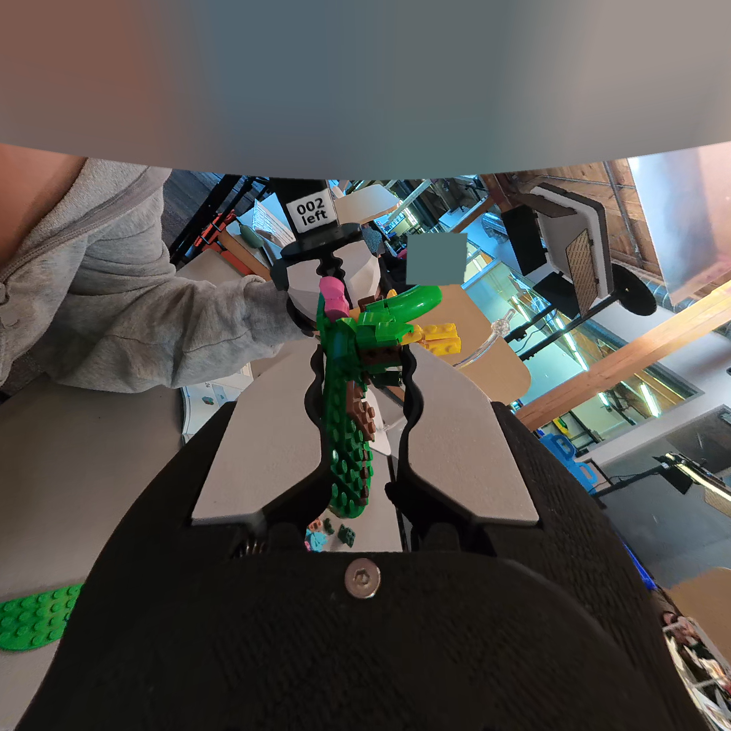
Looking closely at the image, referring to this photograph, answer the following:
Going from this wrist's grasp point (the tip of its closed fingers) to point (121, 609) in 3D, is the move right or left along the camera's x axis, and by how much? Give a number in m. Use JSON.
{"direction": "left", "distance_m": 0.039}

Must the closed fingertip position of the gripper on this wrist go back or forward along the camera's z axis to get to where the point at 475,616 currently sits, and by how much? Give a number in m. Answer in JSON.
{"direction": "back", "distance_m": 0.099}

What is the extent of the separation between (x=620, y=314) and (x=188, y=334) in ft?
17.730

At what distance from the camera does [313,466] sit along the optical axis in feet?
0.239

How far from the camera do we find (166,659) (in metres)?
0.041

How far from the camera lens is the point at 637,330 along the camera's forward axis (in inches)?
153.85

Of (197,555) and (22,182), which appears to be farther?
(22,182)

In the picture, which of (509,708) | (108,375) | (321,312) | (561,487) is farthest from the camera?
(108,375)

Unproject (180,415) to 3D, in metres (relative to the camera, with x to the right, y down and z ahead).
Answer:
(-0.235, 0.063, 0.389)

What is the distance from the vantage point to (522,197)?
2.382 feet

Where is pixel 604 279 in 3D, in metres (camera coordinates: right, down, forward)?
(0.566, -0.204, 0.726)

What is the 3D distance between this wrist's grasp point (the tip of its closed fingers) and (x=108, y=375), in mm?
311

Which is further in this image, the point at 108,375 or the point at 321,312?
the point at 108,375

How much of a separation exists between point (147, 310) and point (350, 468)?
30.1 centimetres

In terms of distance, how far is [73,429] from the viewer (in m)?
0.293

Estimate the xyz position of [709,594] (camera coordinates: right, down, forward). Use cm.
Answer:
(122.3, 81.3, 108.9)

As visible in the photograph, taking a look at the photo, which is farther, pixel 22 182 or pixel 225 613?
pixel 22 182

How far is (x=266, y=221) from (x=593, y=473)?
2675mm

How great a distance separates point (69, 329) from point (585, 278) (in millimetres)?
906

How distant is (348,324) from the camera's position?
0.137m

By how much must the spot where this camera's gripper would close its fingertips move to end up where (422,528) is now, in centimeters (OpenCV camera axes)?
(1.5, 4.9, -6.8)

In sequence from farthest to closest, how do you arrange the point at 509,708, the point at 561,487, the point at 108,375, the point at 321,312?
the point at 108,375, the point at 321,312, the point at 561,487, the point at 509,708

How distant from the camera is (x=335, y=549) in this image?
0.449 meters

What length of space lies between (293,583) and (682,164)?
3040mm

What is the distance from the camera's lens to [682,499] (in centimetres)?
283.2

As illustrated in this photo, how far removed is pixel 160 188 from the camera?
27.4 centimetres

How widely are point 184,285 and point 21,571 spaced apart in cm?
26.7
